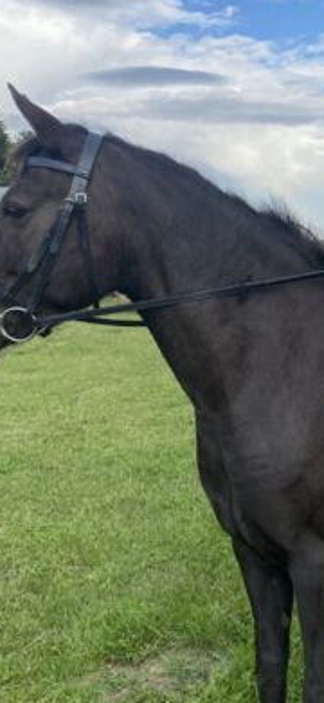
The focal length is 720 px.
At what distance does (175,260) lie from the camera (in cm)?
252

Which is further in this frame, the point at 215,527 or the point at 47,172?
the point at 215,527

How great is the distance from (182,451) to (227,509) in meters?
5.03

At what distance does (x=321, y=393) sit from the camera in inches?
99.3

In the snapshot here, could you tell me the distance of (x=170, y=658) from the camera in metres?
3.79

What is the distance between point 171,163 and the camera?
103 inches

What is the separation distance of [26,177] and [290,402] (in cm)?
120

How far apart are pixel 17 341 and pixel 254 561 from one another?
1267mm

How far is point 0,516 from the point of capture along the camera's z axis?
5.93 m

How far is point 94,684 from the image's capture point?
360cm

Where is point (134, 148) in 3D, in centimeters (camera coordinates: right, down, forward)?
(-10, -73, 258)

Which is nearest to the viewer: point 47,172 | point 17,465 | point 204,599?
point 47,172

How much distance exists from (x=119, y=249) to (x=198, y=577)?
286 cm

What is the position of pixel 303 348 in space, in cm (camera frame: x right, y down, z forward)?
(50, -1, 256)

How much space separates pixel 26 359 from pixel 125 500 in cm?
901

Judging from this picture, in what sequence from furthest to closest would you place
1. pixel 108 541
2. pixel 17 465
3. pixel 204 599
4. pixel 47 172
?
pixel 17 465
pixel 108 541
pixel 204 599
pixel 47 172

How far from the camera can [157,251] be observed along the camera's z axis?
2520 mm

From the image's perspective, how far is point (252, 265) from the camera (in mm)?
2591

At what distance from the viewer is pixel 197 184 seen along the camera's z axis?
8.54 feet

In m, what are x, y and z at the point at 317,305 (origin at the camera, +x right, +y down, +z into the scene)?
(0.57, -0.17, 2.64)

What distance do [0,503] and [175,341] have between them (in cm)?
416

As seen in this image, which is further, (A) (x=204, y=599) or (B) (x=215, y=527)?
(B) (x=215, y=527)

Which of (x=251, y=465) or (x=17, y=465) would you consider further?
(x=17, y=465)
